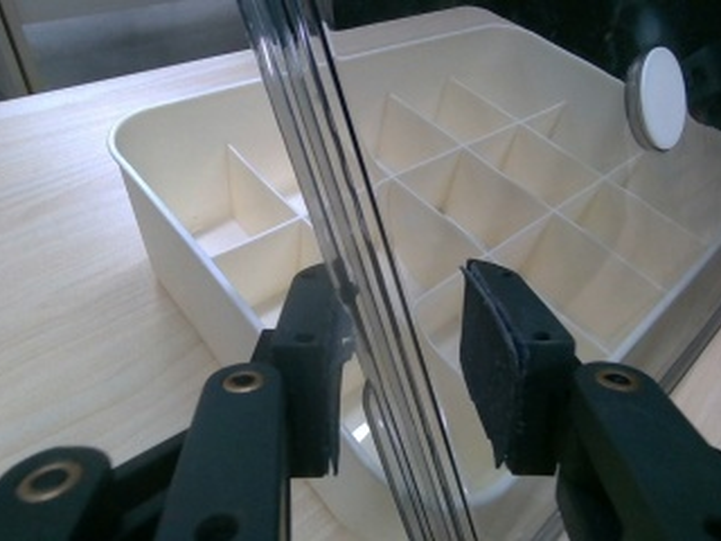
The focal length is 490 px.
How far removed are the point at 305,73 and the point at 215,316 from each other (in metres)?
0.127

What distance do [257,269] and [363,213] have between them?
0.482 feet

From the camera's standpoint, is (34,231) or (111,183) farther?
(111,183)

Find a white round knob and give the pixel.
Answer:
[661,98]

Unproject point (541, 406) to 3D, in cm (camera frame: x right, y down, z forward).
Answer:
(2.7, 2.0, 7.3)

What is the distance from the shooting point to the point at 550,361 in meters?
0.071

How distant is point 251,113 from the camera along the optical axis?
24.6 cm

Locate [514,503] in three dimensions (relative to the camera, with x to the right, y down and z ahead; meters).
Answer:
(0.033, 0.049, 0.103)

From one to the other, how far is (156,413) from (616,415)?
18.6 cm

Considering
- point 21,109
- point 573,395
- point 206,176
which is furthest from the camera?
point 21,109

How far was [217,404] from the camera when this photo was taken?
0.063 metres

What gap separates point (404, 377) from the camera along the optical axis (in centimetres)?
8.9

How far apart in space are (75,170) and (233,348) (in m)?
0.179

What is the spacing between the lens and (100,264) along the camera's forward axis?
0.798ft

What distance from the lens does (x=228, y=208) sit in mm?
266

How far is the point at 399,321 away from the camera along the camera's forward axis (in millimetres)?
85

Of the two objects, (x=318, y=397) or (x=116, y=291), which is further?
(x=116, y=291)

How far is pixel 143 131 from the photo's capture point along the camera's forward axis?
0.682ft
